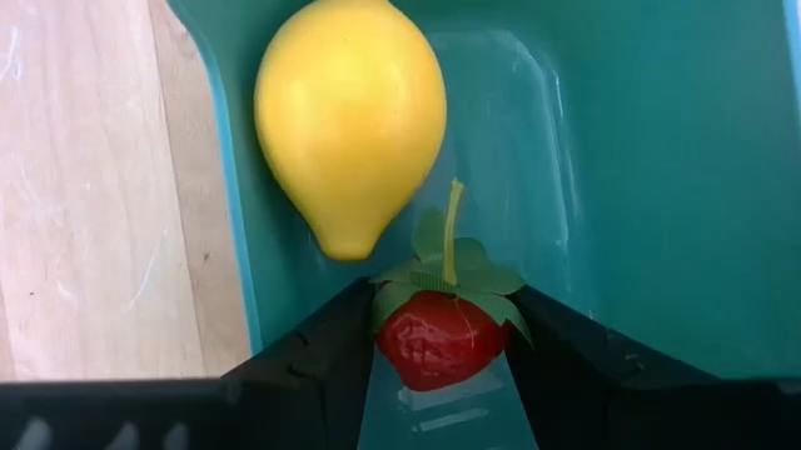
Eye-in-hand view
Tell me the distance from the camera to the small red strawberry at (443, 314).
0.087 m

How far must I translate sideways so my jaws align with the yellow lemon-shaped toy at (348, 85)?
left: 0.021 m

